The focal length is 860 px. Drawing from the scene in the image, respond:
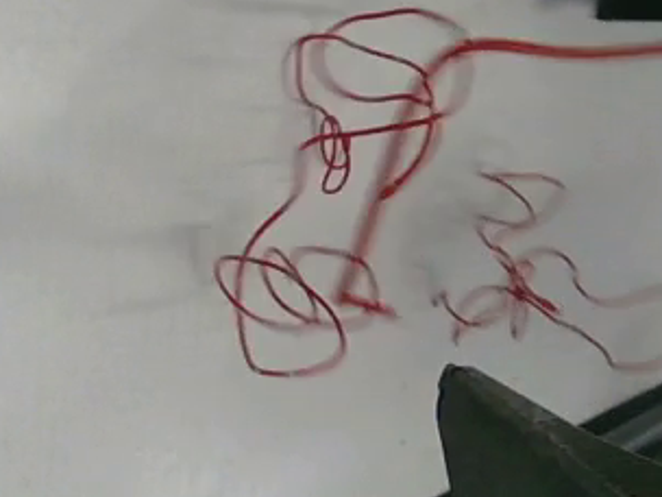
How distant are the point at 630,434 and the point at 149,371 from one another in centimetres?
43.2

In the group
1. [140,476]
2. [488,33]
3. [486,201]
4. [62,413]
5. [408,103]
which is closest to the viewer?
[62,413]

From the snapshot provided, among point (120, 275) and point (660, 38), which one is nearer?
point (120, 275)

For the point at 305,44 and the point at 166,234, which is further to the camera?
the point at 305,44

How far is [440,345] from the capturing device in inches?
15.40

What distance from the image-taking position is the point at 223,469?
0.303 metres

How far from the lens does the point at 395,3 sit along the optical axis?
30.5cm

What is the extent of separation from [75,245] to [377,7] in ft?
0.449

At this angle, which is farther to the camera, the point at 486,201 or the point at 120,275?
the point at 486,201

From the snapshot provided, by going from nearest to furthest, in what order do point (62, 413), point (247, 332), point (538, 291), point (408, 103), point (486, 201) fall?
point (62, 413)
point (247, 332)
point (408, 103)
point (486, 201)
point (538, 291)

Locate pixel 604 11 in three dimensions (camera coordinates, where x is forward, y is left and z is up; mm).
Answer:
(366, -109, 95)

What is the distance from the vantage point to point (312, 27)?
0.915ft

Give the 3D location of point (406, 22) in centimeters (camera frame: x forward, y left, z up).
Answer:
(31.3, -2.6, 8.0)

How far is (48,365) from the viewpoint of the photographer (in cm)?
23.5

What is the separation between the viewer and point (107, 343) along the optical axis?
0.249 meters

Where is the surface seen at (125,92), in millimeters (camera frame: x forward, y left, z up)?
(231, 57, 43)

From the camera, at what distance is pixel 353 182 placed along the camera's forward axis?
12.41 inches

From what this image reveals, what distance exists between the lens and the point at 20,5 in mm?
201

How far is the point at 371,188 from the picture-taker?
32.4 centimetres

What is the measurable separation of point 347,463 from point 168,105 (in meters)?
0.184

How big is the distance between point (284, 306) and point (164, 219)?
0.068m

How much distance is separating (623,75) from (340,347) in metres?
0.220
